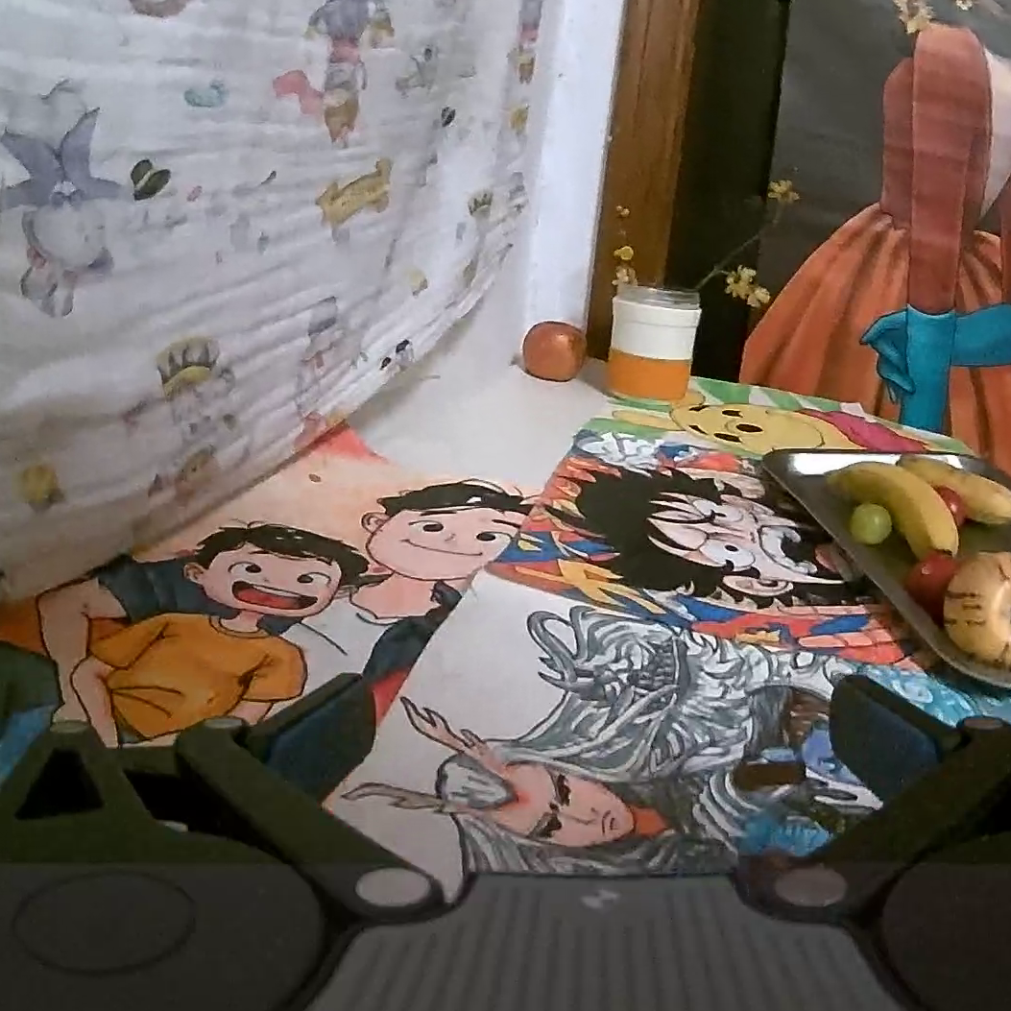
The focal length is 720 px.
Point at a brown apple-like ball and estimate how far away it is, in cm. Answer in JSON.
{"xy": [552, 349], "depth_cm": 66.6}
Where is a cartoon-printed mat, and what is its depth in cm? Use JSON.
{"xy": [424, 610], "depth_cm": 26.9}
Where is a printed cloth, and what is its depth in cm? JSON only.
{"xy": [117, 180], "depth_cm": 17.2}
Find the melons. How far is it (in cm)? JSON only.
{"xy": [1000, 610], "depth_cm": 25.1}
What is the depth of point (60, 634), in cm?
19.0
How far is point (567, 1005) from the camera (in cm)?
4.5
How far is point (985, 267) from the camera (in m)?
0.815
